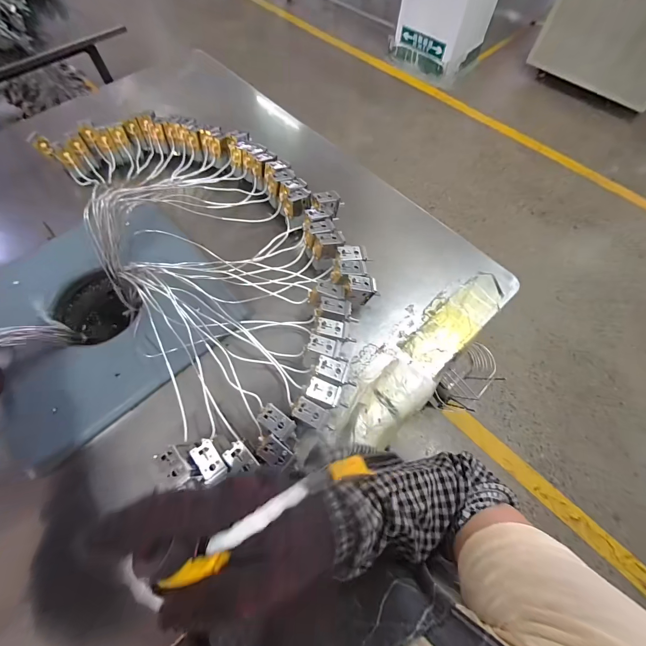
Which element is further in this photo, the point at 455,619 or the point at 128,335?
the point at 128,335

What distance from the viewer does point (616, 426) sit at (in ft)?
4.014

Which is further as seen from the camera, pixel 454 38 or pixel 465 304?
pixel 454 38

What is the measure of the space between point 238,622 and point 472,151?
231.4 cm

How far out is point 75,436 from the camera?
0.382 metres

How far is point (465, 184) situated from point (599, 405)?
130.9 centimetres

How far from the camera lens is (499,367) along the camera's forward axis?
4.323ft

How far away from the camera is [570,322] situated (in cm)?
140.2

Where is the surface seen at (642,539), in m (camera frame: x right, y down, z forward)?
(1.126, 0.763, 1.106)

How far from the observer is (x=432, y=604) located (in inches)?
9.11

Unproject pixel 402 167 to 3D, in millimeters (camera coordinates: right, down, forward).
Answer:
(470, -915, 1850)

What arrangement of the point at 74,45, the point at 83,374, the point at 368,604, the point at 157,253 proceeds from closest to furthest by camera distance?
the point at 368,604 < the point at 83,374 < the point at 157,253 < the point at 74,45

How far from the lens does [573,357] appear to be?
4.401 ft

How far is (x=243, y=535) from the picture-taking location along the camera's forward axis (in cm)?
18.9

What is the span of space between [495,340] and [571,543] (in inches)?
29.21

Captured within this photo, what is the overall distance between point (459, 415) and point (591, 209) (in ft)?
4.507

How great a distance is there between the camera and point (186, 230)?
1.757ft

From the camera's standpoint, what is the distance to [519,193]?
1.781 metres

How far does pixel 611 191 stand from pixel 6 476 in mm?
2396

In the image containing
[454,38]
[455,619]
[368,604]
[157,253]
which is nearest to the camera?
[455,619]

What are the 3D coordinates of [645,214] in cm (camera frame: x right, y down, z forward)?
(159.4, -53.4, 155.2)

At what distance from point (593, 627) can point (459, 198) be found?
6.343ft

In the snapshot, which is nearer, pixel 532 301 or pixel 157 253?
pixel 157 253
